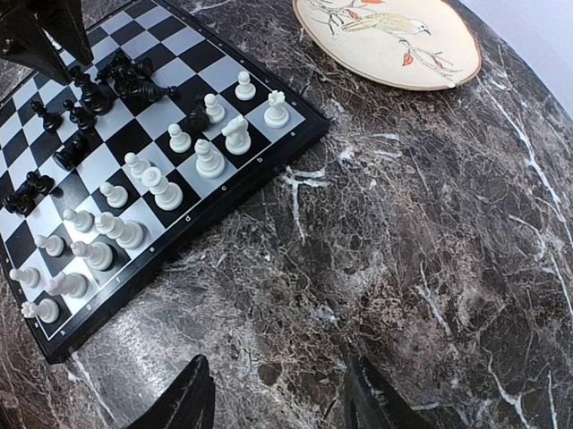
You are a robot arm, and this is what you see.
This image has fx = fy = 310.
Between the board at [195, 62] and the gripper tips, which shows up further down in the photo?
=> The gripper tips are further down in the photo.
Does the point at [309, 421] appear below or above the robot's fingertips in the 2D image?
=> The point at [309, 421] appears below the robot's fingertips in the 2D image.
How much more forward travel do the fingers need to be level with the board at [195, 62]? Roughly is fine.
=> 21 centimeters more.
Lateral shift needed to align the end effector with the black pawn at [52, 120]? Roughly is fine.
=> It comes to 20 centimeters left.
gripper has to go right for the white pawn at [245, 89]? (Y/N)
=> N
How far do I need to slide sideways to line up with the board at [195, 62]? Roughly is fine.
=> Approximately 7 centimeters left.
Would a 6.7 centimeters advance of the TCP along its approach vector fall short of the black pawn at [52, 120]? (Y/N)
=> Y
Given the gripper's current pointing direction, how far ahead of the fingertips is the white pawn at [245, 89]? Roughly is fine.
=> 18 centimeters or so.
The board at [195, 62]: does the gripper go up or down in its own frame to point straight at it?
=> You'd move up.
